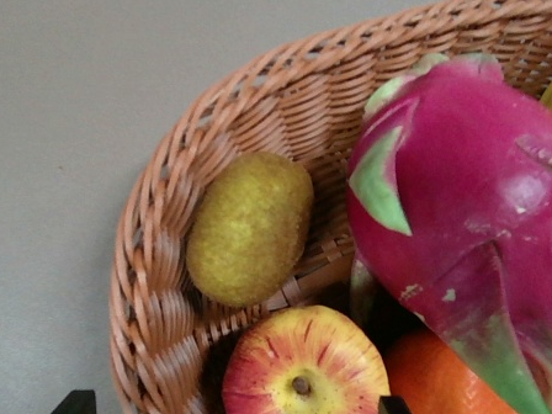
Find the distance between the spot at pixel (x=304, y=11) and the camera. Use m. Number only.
0.290
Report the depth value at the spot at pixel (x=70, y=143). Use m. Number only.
0.252
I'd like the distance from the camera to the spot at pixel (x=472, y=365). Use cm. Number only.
17.0
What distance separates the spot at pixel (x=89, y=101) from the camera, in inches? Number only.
10.1
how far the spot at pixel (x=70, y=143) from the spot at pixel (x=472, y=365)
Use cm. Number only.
21.7
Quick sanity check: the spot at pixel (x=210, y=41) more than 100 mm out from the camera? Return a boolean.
true
